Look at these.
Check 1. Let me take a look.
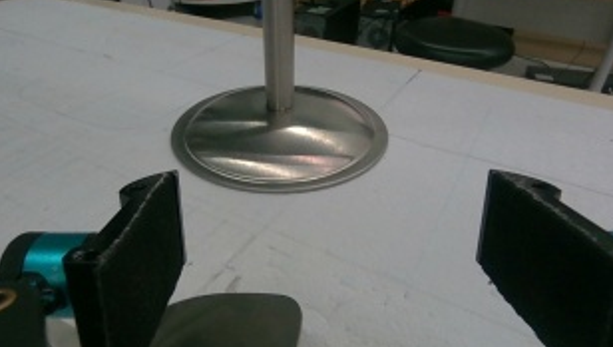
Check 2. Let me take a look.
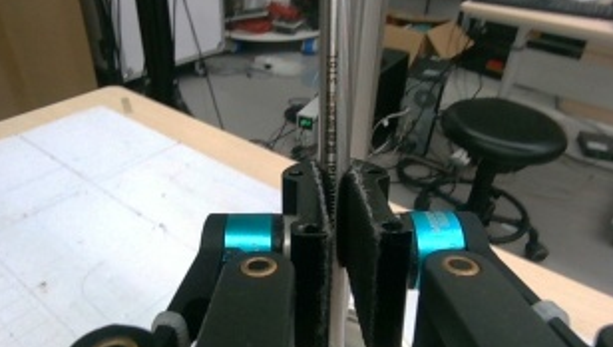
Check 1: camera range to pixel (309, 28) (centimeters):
160.6
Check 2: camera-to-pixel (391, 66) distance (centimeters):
169.9
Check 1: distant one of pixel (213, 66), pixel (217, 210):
pixel (213, 66)
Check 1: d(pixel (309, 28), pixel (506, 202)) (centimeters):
160.5
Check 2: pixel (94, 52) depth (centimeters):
206.1
